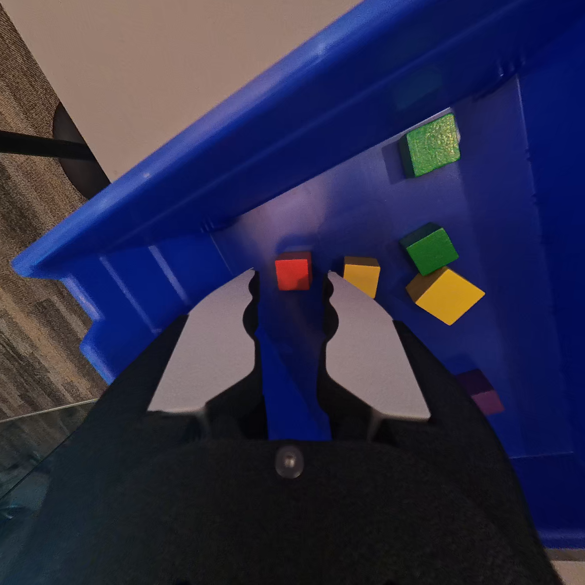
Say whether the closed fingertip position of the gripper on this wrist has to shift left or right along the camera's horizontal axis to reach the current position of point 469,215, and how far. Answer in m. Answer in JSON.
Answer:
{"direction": "right", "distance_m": 0.102}

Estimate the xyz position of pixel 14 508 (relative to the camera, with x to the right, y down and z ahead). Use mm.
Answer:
(-1564, 1214, 1382)

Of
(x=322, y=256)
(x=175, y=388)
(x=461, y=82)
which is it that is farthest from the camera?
(x=322, y=256)

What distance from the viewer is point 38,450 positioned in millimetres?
1994

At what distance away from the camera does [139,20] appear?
13.5cm

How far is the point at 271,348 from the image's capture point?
0.199 m

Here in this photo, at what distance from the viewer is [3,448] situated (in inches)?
83.07

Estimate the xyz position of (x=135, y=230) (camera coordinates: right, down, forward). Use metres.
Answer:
(-0.062, -0.025, 0.097)

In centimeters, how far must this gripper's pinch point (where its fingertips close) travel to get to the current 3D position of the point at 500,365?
16.0

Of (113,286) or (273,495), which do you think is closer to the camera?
(273,495)

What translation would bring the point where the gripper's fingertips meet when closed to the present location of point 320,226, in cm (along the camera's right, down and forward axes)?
(1.9, -3.3, 1.4)

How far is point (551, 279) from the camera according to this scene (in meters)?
0.141

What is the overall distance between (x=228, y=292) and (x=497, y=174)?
15.2cm

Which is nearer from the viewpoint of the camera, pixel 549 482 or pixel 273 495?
pixel 273 495

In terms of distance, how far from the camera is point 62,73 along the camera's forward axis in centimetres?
15.2

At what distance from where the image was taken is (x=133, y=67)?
144 millimetres

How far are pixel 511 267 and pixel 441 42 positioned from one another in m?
0.135

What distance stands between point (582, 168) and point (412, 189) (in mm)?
65

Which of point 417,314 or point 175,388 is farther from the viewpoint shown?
point 417,314

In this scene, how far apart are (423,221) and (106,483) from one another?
0.557 ft

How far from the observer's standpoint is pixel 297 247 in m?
0.166

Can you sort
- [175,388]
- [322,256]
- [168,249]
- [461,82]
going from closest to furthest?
[175,388]
[461,82]
[168,249]
[322,256]

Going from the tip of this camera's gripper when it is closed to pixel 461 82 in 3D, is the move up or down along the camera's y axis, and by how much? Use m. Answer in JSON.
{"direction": "up", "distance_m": 0.072}

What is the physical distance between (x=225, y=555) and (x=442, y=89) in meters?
0.148

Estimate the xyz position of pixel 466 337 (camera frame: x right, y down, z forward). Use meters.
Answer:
(0.119, 0.031, 0.168)

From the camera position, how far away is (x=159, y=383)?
6.8 cm
